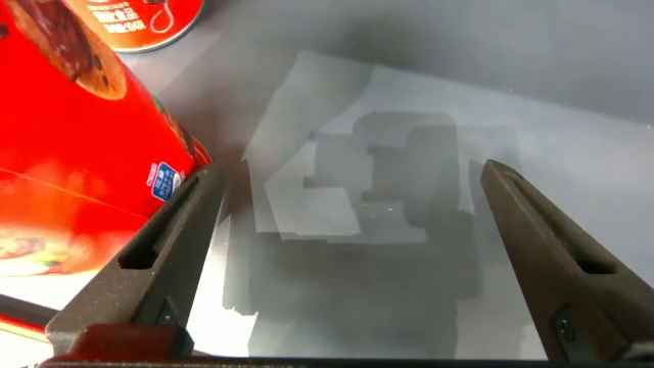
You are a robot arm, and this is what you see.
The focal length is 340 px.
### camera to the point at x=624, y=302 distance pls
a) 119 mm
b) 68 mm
b

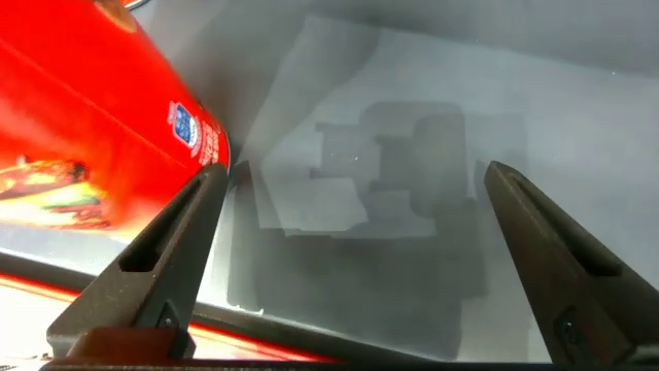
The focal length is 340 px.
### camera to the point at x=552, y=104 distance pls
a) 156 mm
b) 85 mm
a

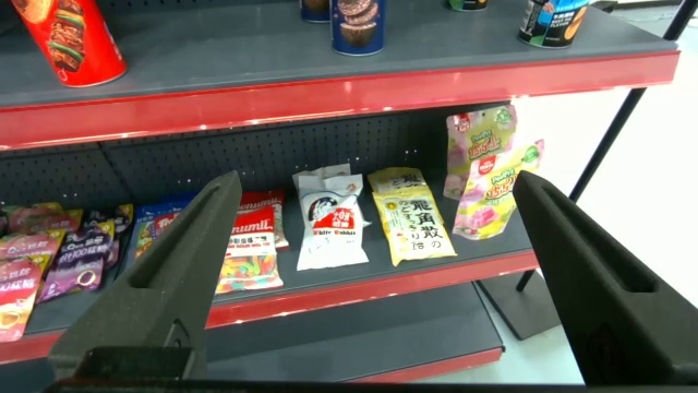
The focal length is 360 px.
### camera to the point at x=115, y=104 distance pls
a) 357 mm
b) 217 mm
a

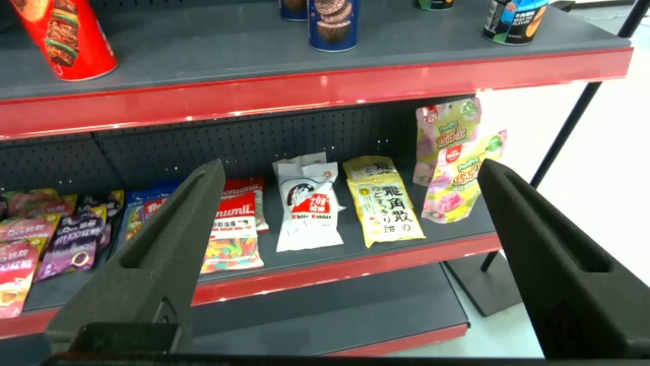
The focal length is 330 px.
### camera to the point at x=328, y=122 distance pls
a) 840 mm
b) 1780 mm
a

